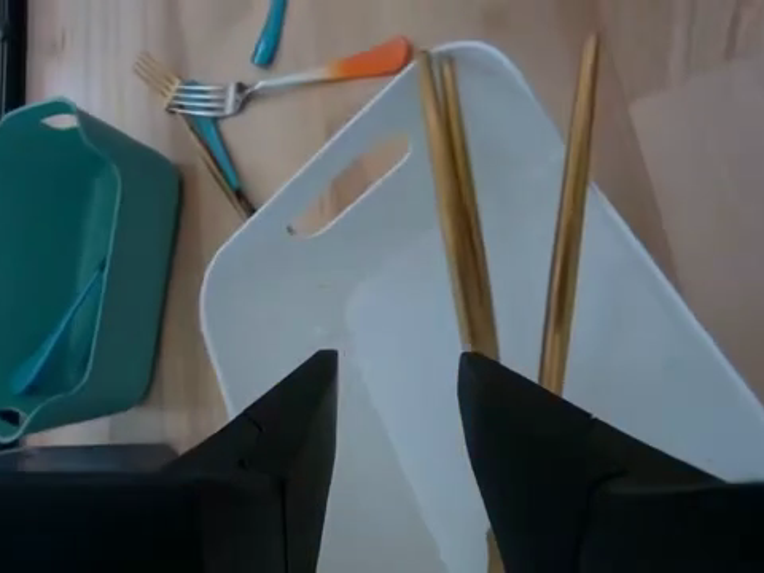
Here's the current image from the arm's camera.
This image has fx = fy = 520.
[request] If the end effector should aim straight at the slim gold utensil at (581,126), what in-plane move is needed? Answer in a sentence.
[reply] Centering the claw on the slim gold utensil at (581,126) means moving it 4.9 cm to the right and 5.0 cm up.
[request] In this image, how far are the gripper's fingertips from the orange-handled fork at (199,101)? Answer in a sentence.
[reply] From the fingertips, the distance to the orange-handled fork at (199,101) comes to 30.9 cm.
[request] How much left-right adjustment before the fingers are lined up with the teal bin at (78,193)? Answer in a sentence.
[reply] I need to move sideways to line up with the teal bin, and the move is 23.9 cm to the left.
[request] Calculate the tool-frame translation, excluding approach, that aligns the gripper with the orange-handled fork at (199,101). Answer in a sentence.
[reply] To center the orange-handled fork at (199,101) on the tool axis, the gripper moves 12.1 cm to the left and 5.8 cm up.
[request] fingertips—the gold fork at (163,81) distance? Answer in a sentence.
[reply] The separation between the fingertips and the gold fork at (163,81) measures 36.1 cm.
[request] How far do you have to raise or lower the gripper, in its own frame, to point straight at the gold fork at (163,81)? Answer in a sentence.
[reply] The up/down move of the end effector in its own frame that lines it up with the gold fork at (163,81) is 7.2 cm up.
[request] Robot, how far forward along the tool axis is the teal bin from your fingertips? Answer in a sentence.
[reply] The axial distance from the jaws to the teal bin is 31.9 cm.
